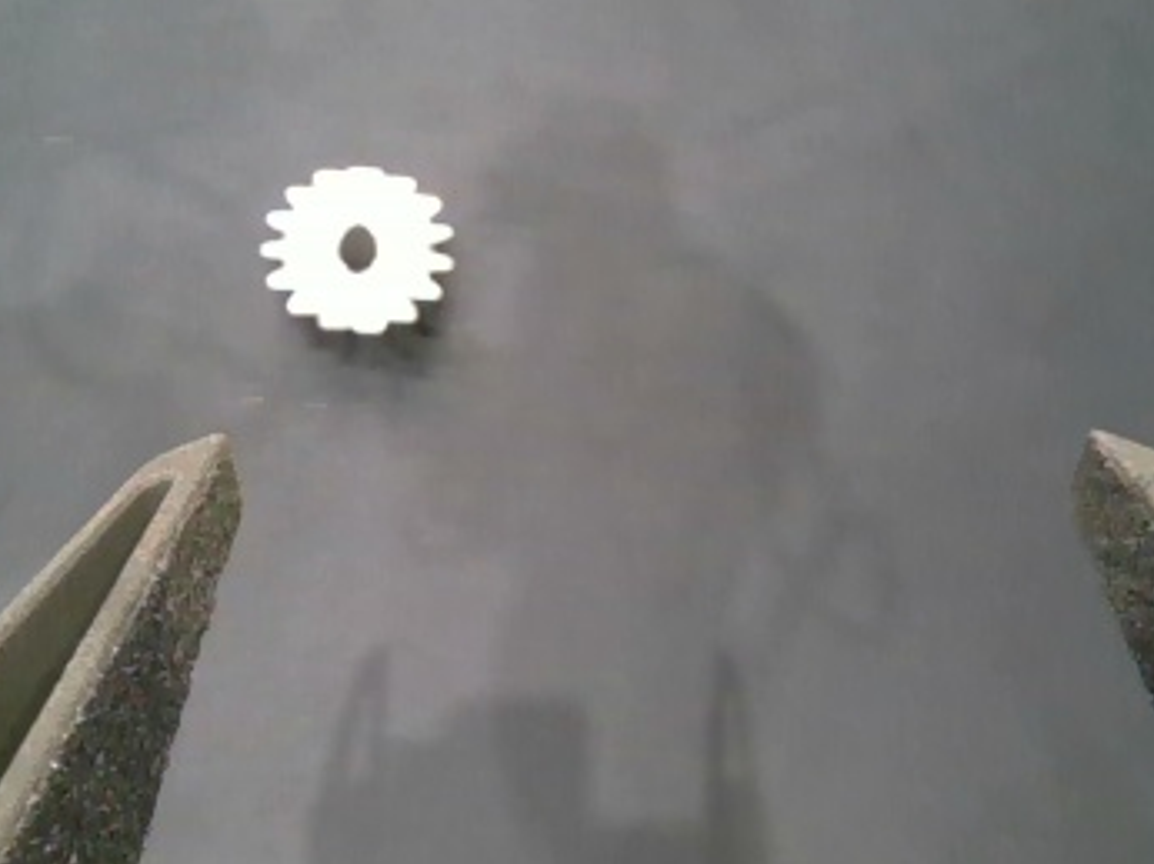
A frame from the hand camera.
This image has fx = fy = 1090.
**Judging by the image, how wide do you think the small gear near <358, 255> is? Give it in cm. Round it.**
5 cm

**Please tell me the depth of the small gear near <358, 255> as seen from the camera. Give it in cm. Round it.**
32 cm

